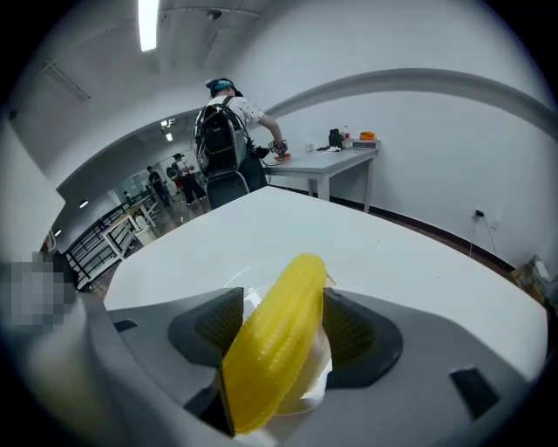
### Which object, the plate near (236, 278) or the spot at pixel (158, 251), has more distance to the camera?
The spot at pixel (158, 251).

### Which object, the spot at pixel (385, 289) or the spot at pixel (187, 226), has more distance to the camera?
The spot at pixel (187, 226).

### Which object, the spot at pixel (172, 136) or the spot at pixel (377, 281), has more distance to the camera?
The spot at pixel (172, 136).

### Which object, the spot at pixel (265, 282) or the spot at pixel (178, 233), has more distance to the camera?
The spot at pixel (178, 233).

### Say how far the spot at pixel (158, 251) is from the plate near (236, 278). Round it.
About 27 cm.

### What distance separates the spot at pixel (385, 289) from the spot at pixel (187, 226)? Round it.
About 47 cm.

